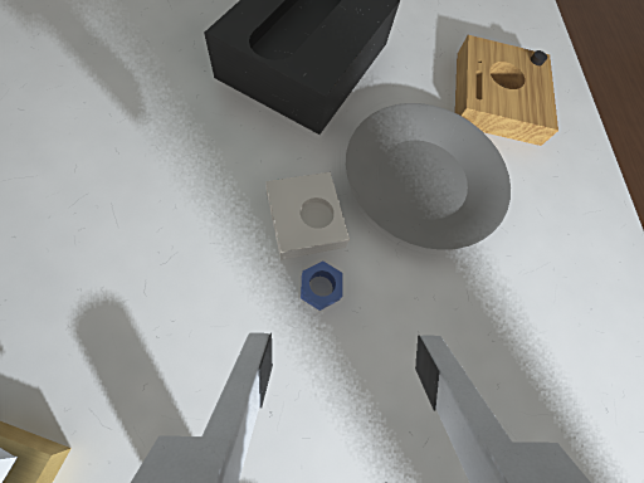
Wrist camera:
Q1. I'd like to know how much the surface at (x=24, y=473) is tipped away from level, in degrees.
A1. 0 deg

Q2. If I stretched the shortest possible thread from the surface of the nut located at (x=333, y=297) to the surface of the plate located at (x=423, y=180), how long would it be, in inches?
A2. 2 in

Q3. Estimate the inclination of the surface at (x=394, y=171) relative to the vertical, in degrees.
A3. 90 deg

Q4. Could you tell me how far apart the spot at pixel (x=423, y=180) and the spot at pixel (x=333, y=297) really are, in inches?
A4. 6 in

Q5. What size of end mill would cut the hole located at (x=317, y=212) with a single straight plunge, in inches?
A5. 1 in

